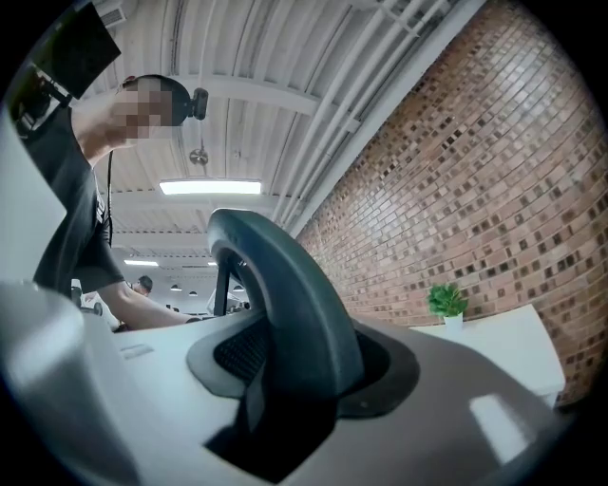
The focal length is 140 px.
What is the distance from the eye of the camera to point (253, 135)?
1.767 m

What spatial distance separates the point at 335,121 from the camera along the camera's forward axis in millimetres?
1465

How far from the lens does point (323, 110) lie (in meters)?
1.335

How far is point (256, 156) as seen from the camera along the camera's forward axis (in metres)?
2.082

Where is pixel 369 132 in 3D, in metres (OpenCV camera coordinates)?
(0.887, -1.460, 1.593)

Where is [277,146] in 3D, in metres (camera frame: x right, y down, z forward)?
(-0.411, -1.446, 1.994)

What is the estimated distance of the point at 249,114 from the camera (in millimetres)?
1488

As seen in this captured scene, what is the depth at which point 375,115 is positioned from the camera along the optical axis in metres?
1.423

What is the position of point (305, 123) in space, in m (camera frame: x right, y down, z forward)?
(0.018, -1.644, 1.719)

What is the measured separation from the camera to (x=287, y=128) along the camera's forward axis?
1.759 meters

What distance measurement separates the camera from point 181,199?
2230mm

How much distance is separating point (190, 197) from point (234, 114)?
5.770 ft

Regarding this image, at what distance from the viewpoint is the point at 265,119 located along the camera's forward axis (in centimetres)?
158.7
